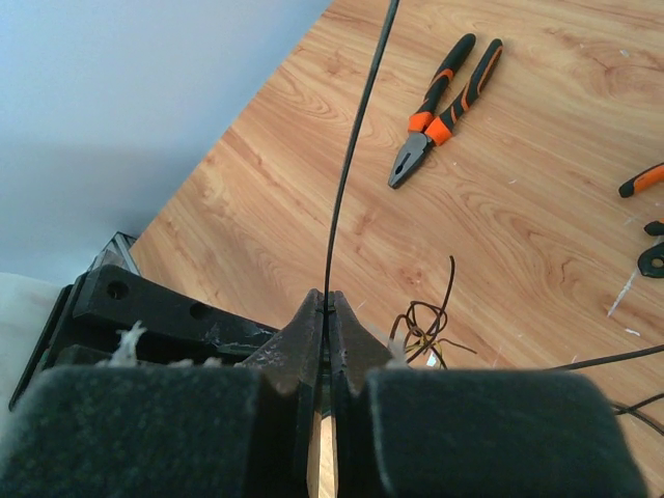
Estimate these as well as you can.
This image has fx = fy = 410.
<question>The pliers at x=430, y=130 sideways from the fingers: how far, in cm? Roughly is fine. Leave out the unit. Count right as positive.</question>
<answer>+12</answer>
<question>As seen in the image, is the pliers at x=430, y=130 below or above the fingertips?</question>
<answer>above</answer>
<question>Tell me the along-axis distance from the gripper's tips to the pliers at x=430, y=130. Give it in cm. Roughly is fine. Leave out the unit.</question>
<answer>30</answer>
